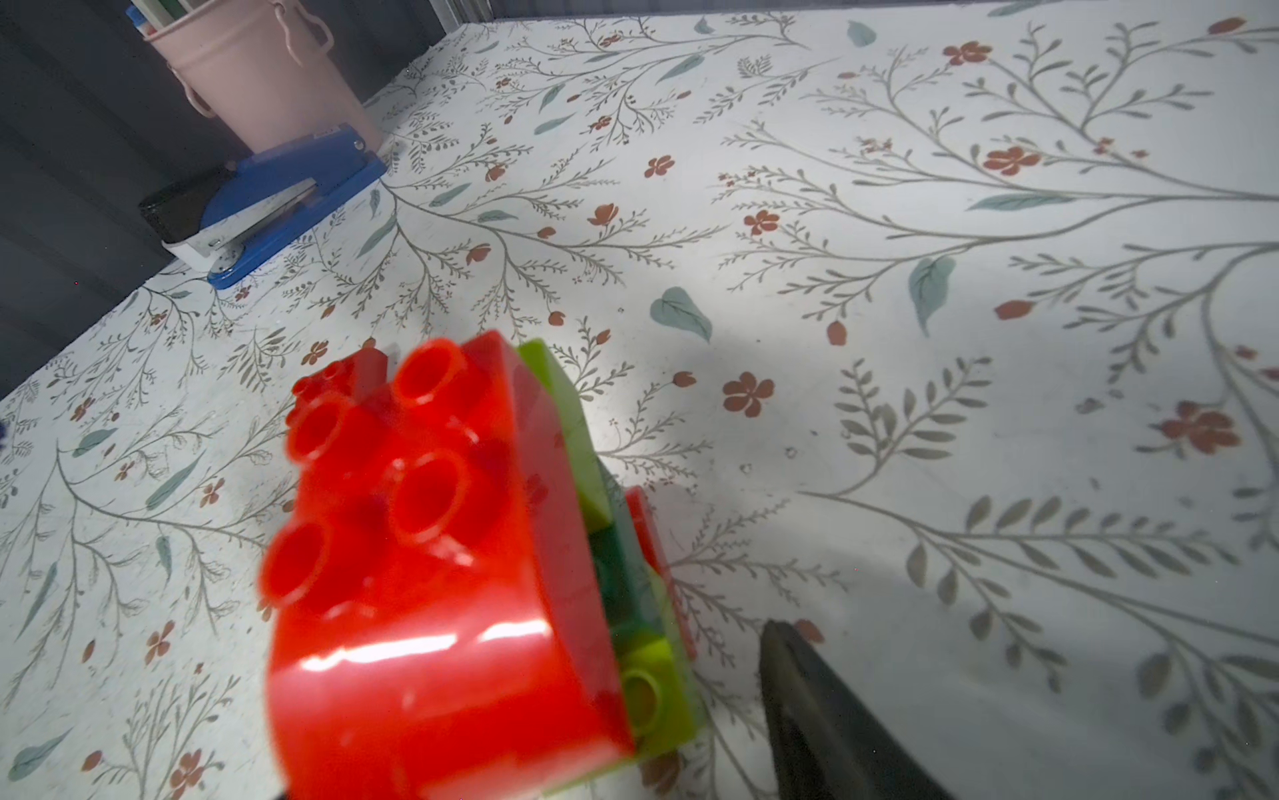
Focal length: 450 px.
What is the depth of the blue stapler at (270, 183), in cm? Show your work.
True size ≈ 15.5 cm
Endpoints: (173, 253), (349, 127)
Size in the image = √((349 - 173)² + (253 - 127)²) = 216 px
Distance = focal length × true size / size in the image = 450 × 15.5 / 216 = 32.3 cm
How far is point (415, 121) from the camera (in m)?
0.388
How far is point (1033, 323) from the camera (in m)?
0.138
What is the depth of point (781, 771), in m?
0.086
